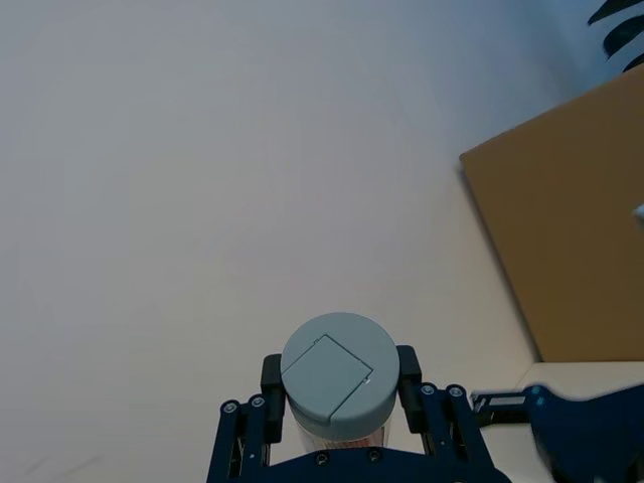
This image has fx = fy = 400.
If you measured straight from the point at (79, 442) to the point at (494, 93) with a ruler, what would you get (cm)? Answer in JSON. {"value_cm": 120.1}
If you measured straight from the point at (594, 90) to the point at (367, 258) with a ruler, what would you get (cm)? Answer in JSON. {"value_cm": 50.2}
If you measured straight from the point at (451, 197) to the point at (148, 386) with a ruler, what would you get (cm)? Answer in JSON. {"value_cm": 68.8}
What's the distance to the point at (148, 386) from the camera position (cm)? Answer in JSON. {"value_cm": 44.4}
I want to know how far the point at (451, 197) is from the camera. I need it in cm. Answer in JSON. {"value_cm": 86.9}
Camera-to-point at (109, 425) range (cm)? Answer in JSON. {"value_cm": 41.4}
